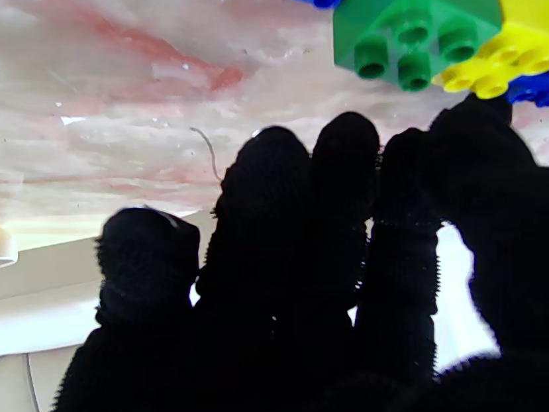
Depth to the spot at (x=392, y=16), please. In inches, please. Roughly 3.3 in from the viewpoint.
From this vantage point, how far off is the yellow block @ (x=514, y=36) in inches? Estimated at 3.7 in.
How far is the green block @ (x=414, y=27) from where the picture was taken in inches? 3.5 in, roughly.
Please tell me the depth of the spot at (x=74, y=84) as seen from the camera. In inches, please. Around 7.1 in.
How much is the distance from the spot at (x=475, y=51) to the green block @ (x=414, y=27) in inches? Somewhere around 0.7 in.
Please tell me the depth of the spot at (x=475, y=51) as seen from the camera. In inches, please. I'd estimate 3.6 in.
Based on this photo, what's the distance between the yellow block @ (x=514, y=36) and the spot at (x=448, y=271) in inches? Looks like 20.9 in.
